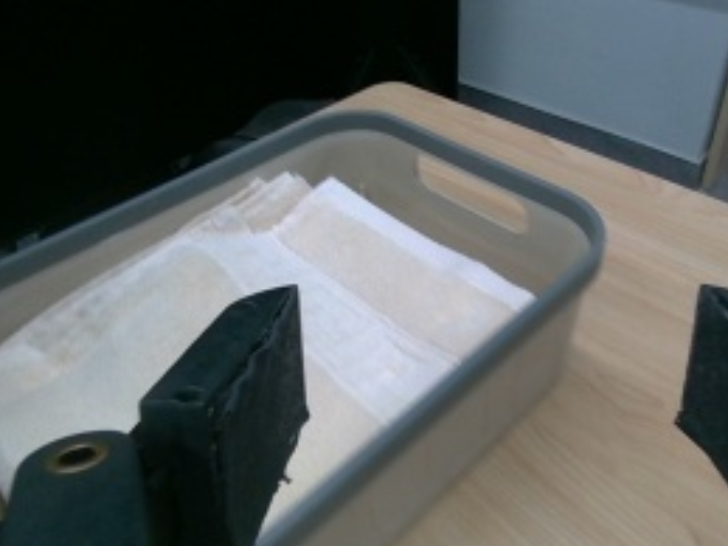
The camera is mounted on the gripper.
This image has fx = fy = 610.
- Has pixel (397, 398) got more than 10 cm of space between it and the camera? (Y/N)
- Y.
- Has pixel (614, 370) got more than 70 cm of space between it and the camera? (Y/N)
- N.
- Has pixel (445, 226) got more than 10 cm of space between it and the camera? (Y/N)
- Y.
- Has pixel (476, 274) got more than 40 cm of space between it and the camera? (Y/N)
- N.
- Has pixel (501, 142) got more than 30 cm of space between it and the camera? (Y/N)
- Y.
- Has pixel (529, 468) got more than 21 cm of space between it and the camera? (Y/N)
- Y.
